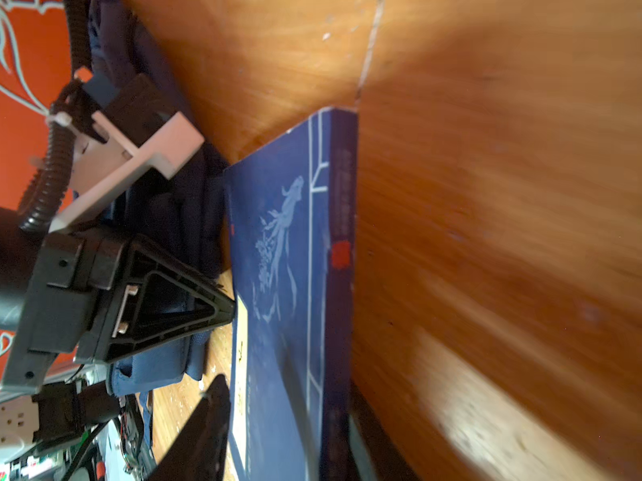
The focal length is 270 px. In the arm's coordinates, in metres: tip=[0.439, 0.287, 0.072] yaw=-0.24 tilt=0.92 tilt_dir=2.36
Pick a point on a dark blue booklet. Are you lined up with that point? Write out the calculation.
Dark blue booklet: at (272, 281)
Where the gripper would land if lowered straight down: (358, 341)
Gap right in the picture ≈ -0.007 m
Gap up in the picture ≈ 0.032 m
Picture right, in the arm's axes = (cos(yaw), sin(yaw)) = (cos(-0.24), sin(-0.24)) = (0.971, -0.238)
Picture up, in the arm's axes = (-sin(yaw), cos(yaw)) = (0.238, 0.971)
Move = gap right · picture right + gap up · picture up = -0.007 · (0.971, -0.238) + 0.032 · (0.238, 0.971) = (0.001, 0.033) m
Goal = tip + move = (0.439, 0.287) + (0.001, 0.033) = (0.440, 0.320) m
Distance to move = √(0.001² + 0.033²) = 0.033 m
Lined up (within 0.02 m)? 0.033 ≥ 0.02, so no
